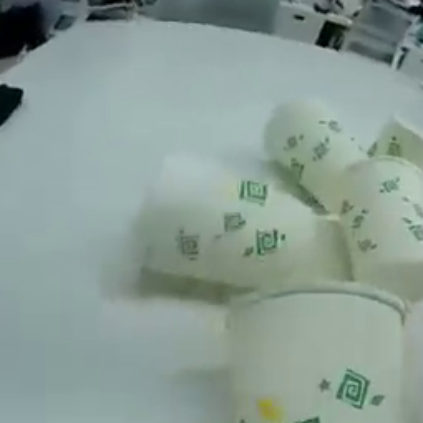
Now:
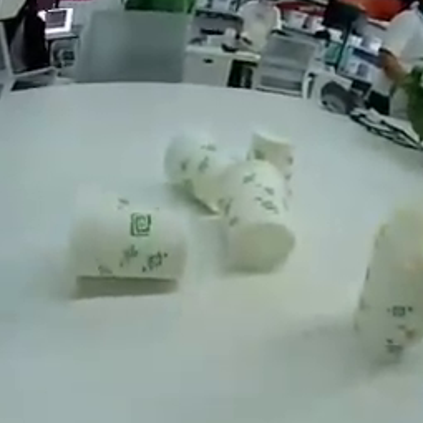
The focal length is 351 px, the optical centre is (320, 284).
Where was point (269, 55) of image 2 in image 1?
[362, 22]
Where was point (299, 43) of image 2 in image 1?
[394, 15]
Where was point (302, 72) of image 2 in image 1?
[394, 44]
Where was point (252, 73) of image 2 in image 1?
[343, 37]
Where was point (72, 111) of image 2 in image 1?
[148, 51]
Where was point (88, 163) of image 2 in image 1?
[163, 115]
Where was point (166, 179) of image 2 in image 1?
[266, 155]
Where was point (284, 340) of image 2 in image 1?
[412, 419]
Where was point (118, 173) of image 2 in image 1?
[201, 134]
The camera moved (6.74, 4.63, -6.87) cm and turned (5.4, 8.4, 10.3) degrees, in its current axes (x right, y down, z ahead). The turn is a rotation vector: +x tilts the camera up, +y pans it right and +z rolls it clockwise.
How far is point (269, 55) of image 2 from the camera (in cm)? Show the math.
In image 1: (362, 22)
Lens distortion: too large to triangulate
Depth by eye ≈ 244.3 cm
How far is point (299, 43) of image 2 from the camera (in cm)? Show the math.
In image 1: (394, 15)
Lens distortion: too large to triangulate
Depth by eye ≈ 247.2 cm
